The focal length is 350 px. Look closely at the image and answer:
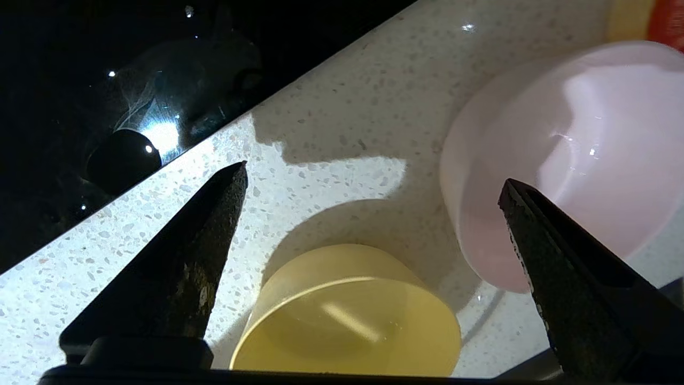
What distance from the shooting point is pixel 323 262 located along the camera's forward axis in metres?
0.173

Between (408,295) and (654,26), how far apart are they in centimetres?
18.5

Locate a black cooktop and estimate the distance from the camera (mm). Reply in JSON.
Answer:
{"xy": [107, 80], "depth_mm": 138}

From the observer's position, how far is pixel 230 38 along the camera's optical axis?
14.0cm

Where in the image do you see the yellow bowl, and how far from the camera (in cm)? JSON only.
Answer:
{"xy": [347, 315], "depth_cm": 22.0}

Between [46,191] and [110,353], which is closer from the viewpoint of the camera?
[110,353]

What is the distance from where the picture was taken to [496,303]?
0.815 feet

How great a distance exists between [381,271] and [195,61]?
0.398ft

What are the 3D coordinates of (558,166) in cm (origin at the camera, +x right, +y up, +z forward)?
(11.8, 1.7, 19.0)

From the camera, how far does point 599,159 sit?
0.602 ft

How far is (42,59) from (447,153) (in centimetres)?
17.6

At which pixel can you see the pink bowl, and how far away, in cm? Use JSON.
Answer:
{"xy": [577, 160], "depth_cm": 18.8}

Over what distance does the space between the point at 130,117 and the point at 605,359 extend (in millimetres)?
174

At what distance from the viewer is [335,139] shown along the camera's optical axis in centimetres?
17.0

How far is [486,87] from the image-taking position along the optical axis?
17.0 cm

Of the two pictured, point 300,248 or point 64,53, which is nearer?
point 64,53

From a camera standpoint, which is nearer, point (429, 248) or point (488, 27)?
point (488, 27)

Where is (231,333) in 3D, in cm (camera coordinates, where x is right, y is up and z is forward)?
(-6.9, -8.4, 21.4)

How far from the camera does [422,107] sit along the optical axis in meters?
0.170

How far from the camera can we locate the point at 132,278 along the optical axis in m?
0.073
